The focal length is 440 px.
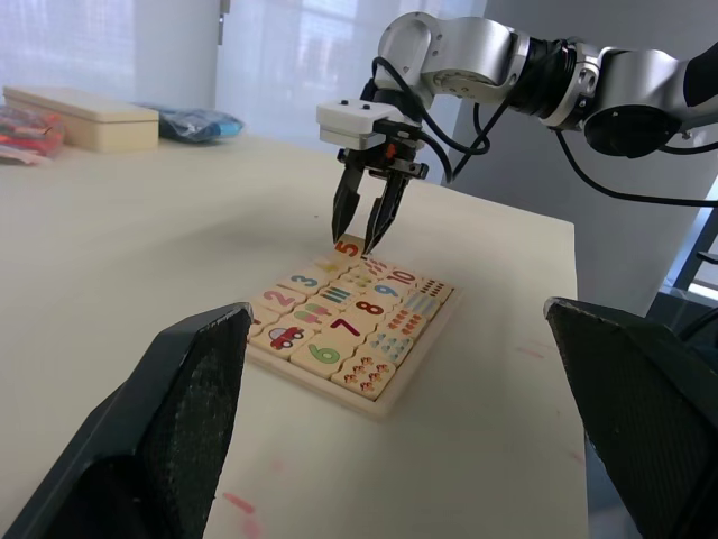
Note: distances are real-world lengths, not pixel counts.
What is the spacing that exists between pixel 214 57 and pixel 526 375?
1.094m

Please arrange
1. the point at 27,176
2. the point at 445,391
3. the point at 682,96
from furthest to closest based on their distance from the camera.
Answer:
the point at 27,176 > the point at 682,96 > the point at 445,391

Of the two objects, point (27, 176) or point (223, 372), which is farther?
point (27, 176)

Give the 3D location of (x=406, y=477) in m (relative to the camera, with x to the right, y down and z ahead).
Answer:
(0.023, 0.095, 0.197)

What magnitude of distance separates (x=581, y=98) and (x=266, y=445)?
360 millimetres

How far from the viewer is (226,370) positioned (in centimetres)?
8.3

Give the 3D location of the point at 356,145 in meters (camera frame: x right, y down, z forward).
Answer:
(0.000, -0.094, 0.340)

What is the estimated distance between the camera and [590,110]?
1.218ft

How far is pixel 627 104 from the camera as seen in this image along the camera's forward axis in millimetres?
345

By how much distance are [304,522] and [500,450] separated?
0.357ft

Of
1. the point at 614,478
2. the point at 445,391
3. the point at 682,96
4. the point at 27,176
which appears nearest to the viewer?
the point at 614,478

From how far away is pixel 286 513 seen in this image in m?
0.170

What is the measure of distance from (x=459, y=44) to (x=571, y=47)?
97 mm

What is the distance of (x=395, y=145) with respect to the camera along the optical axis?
36.7cm

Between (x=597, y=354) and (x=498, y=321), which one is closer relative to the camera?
(x=597, y=354)

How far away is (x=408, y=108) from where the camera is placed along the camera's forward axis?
37.6cm

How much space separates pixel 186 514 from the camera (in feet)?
0.212

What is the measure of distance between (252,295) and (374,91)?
0.208 metres

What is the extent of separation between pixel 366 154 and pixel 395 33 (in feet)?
0.335

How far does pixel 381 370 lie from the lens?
10.30 inches

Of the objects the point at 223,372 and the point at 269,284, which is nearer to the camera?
the point at 223,372

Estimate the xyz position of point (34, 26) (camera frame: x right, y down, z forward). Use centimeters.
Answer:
(-52.9, -39.6, 72.5)

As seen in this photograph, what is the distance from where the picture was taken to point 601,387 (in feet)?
0.263
